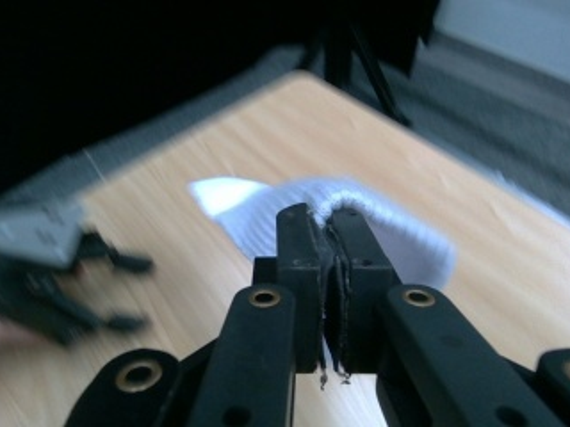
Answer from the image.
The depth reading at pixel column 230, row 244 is 16 inches.
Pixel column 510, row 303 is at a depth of 14 inches.
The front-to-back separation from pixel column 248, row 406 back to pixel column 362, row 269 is 1 inch.
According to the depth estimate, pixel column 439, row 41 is 71 inches from the camera.
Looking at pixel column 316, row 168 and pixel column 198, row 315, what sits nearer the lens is pixel column 198, row 315.
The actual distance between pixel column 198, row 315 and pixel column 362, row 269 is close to 13 inches.
